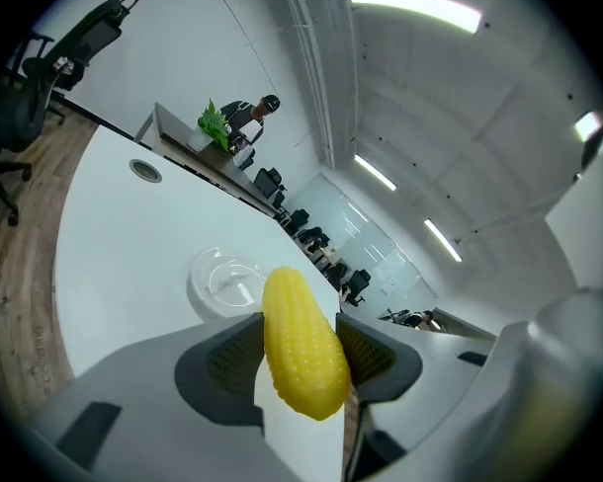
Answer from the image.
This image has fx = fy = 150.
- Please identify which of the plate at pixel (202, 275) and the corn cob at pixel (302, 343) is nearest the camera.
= corn cob
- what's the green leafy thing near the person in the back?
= a potted plant
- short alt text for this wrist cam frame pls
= Gripper holding a toy corn cob above a white table
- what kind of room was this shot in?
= an open-plan office
